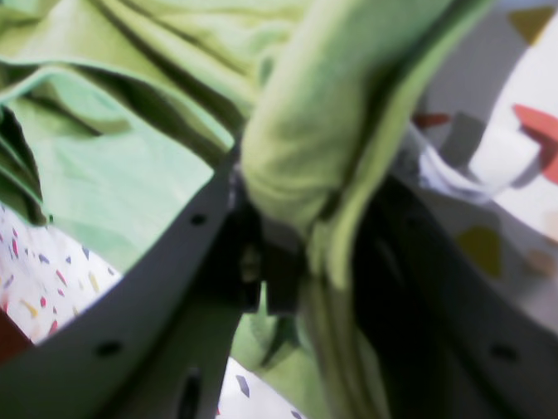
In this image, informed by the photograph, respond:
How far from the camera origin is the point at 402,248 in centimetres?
7.5

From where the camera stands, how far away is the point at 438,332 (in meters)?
0.061

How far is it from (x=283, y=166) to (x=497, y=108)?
0.143 ft

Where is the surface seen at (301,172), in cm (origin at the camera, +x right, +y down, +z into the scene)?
(0.4, -0.7, 8.7)

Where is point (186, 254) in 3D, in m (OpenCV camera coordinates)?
(-0.015, 0.007, 0.075)

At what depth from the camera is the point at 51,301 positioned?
0.335 metres

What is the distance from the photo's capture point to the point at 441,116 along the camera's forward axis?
0.298 feet

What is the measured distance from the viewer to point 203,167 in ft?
0.460

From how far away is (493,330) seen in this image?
0.060m

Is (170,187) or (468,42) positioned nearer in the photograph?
(468,42)

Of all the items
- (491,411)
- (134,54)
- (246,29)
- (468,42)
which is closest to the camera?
(491,411)

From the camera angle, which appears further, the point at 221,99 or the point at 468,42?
the point at 221,99

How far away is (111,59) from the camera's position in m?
0.135

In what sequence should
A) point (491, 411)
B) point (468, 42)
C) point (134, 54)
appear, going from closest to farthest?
point (491, 411) → point (468, 42) → point (134, 54)

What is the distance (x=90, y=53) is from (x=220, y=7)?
4.5 centimetres

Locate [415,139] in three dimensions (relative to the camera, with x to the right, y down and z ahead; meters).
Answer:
(0.030, -0.015, 0.096)

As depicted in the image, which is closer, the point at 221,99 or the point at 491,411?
the point at 491,411

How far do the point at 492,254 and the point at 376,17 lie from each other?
0.056 m

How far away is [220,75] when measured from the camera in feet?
0.403

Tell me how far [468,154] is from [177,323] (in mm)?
67

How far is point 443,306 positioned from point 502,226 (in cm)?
3.9

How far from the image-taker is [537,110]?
81 mm

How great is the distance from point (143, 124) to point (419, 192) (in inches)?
3.50
